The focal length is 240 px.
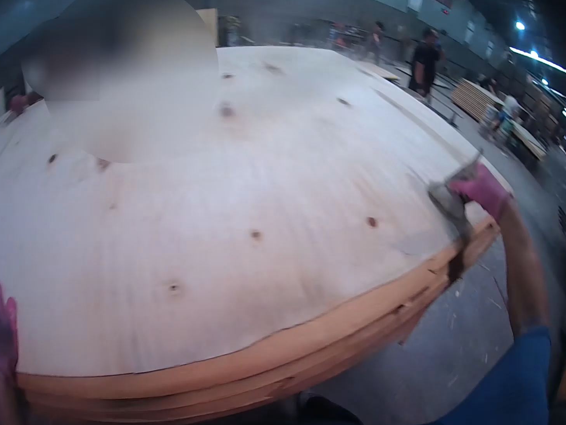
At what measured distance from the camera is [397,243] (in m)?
0.336

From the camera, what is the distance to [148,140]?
0.434 metres

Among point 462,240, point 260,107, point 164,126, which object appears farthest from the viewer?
point 260,107

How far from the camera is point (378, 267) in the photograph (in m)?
0.306

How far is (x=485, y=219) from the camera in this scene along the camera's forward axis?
15.76 inches

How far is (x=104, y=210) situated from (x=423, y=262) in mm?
521

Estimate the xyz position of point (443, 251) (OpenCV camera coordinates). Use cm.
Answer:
(27.1, 6.9, 33.3)

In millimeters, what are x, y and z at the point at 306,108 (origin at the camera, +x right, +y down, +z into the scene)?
(61, -275, 585)

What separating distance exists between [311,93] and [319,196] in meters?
0.437

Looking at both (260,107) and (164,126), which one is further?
(260,107)

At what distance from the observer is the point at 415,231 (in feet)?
1.166

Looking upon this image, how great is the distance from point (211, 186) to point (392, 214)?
0.304m

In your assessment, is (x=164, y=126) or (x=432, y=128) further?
(x=432, y=128)

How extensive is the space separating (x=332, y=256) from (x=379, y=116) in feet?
1.689

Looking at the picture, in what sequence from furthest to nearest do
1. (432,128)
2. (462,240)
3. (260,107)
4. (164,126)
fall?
(432,128) > (260,107) > (164,126) > (462,240)

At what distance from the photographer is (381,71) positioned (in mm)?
7108

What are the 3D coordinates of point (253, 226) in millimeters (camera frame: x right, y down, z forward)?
(-41, 19, 328)

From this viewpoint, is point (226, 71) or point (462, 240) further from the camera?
point (226, 71)

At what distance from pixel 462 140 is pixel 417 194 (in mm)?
556

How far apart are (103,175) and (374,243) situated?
50.3cm

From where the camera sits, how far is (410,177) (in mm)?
448

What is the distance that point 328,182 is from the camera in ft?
1.323

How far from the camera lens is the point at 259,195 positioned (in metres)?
0.364
